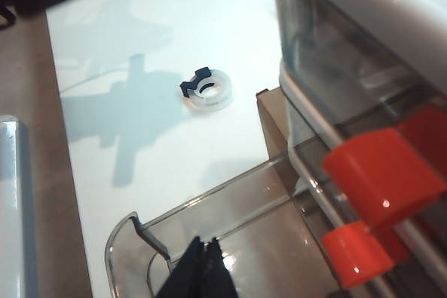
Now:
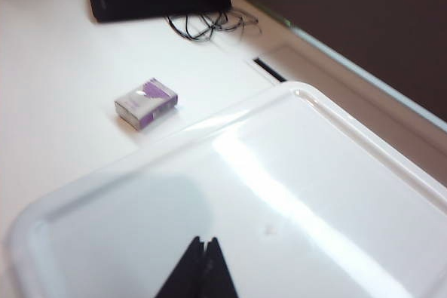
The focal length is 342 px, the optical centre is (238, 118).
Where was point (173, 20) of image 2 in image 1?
out of view
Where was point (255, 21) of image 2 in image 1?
out of view
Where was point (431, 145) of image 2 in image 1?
out of view
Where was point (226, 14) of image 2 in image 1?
out of view
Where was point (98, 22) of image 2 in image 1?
out of view
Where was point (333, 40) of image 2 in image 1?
out of view
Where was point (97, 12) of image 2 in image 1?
out of view
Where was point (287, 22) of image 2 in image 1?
out of view
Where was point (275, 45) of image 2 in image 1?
out of view
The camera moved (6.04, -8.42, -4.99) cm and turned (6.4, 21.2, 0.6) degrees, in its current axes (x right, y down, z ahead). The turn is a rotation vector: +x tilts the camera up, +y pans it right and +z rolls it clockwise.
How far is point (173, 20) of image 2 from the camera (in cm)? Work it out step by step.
Match in image 1: out of view, so can't triangulate
Depth ≈ 70.2 cm
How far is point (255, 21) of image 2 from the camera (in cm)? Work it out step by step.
Match in image 1: out of view, so can't triangulate
Depth ≈ 73.1 cm
